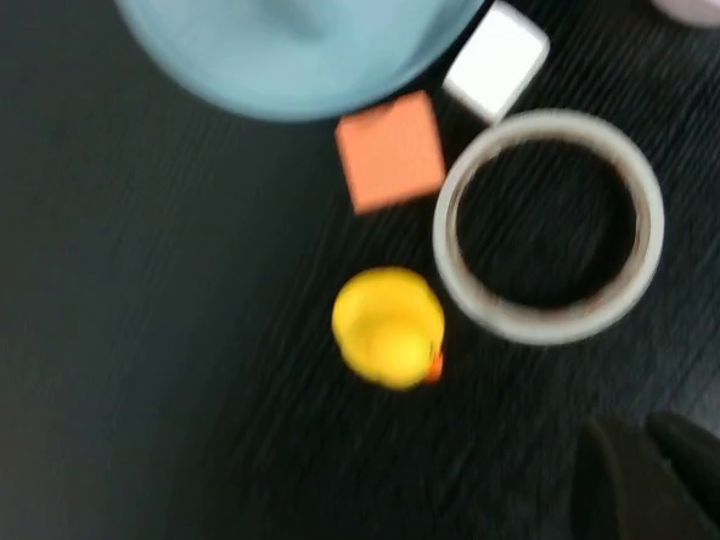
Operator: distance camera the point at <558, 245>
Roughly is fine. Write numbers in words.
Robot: Thirty-one centimetres.
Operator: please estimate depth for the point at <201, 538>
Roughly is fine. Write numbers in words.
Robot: Thirty-five centimetres.
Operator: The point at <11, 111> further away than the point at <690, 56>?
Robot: Yes.
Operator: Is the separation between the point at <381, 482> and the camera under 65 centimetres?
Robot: Yes.
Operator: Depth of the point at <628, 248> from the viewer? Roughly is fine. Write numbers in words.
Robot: Thirty-one centimetres.
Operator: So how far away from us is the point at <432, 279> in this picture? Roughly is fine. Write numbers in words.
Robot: Thirty-two centimetres.
